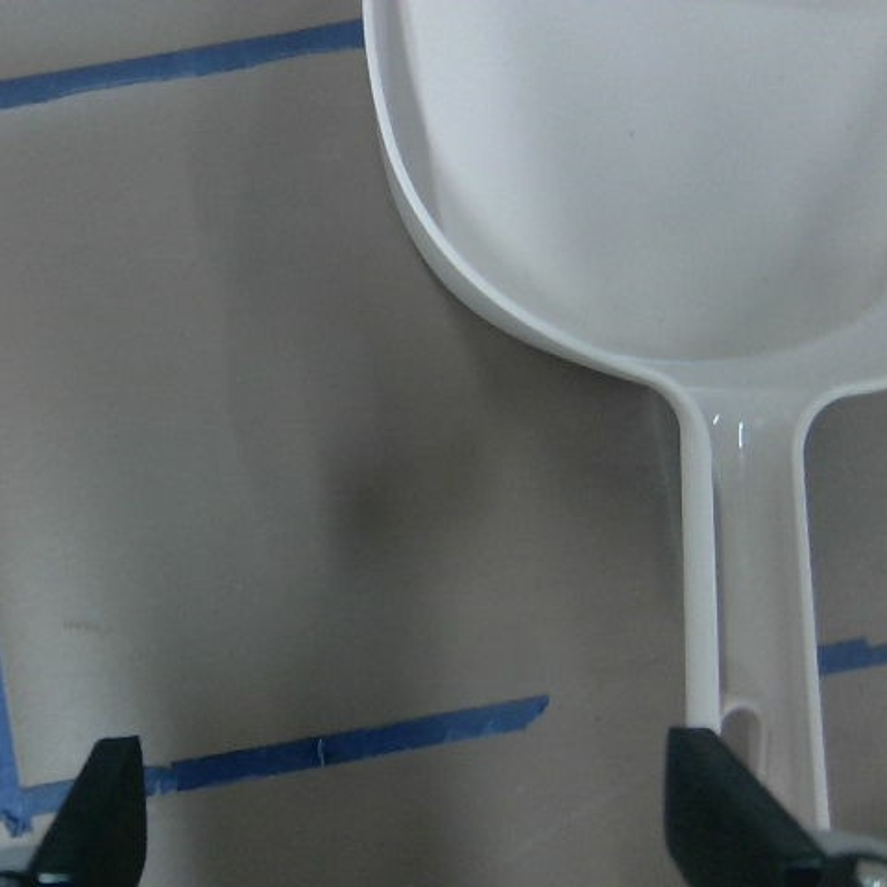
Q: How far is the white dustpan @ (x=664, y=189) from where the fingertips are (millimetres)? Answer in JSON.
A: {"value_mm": 222}
